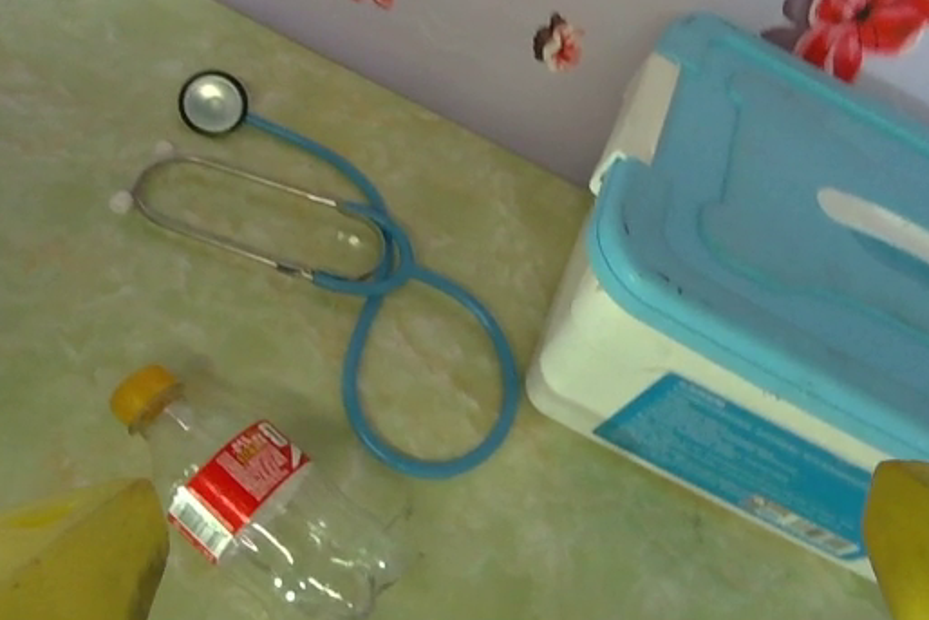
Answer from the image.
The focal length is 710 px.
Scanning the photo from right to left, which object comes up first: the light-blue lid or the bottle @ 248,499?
The light-blue lid
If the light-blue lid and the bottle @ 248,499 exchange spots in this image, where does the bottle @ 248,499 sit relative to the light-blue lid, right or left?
Right
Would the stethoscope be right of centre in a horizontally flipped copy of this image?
Yes
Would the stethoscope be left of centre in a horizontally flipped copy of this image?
No
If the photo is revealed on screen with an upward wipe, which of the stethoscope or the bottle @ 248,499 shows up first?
The bottle
